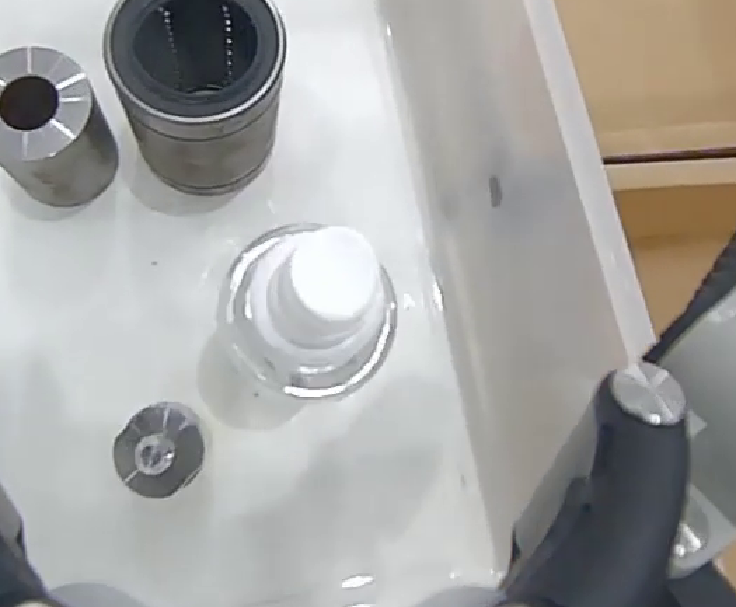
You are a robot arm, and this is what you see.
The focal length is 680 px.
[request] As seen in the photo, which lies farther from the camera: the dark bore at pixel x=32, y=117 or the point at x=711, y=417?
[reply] The dark bore at pixel x=32, y=117.
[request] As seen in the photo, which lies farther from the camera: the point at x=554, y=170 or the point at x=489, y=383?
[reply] The point at x=489, y=383.
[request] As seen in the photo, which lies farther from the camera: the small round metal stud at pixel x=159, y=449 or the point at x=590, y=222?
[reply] The small round metal stud at pixel x=159, y=449.
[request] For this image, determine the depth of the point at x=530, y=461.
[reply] Approximately 21.8 centimeters.
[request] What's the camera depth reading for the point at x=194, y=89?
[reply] Approximately 21.4 centimeters.
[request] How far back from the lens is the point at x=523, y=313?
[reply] Approximately 20.1 centimeters.
